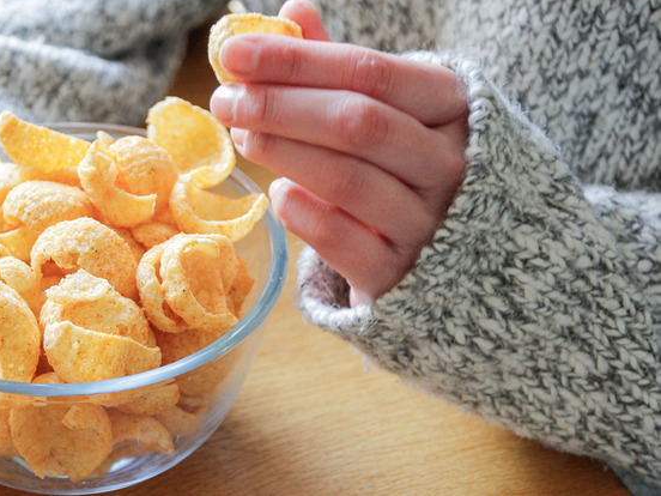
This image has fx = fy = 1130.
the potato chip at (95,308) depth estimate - 17 inches
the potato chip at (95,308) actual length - 2 inches
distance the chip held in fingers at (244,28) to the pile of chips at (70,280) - 5 inches
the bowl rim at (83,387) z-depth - 16 inches
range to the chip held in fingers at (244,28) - 18 inches
